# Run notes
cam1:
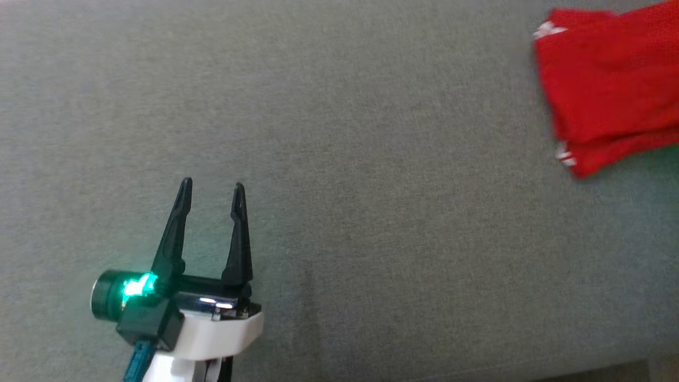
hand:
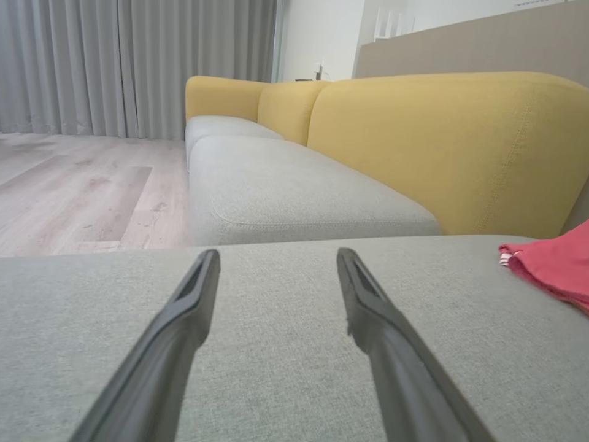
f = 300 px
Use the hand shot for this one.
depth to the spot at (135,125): 309.9 cm.
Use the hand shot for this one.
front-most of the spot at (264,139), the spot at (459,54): The spot at (459,54).
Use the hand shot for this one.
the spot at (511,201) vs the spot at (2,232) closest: The spot at (511,201).
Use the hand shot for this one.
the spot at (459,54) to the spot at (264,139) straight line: 81.0 cm.
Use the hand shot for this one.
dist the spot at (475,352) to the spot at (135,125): 357.4 cm.
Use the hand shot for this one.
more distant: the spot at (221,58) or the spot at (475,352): The spot at (221,58).
